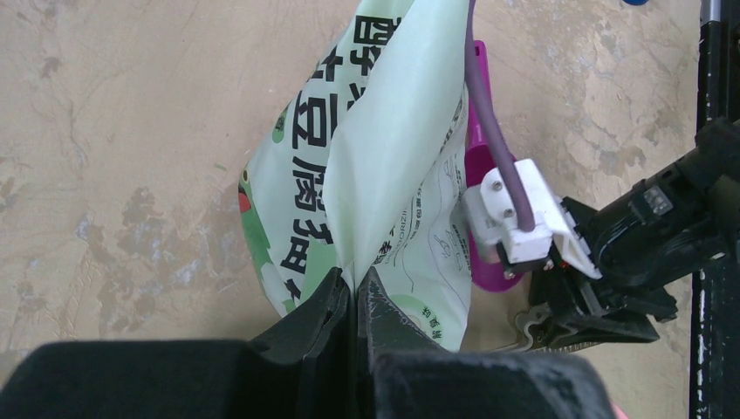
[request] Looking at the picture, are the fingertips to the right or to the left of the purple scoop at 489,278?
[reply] left
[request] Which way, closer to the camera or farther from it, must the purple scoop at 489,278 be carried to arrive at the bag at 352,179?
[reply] closer
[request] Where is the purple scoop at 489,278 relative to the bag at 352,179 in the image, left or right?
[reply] right
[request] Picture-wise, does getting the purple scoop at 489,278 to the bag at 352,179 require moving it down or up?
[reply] up
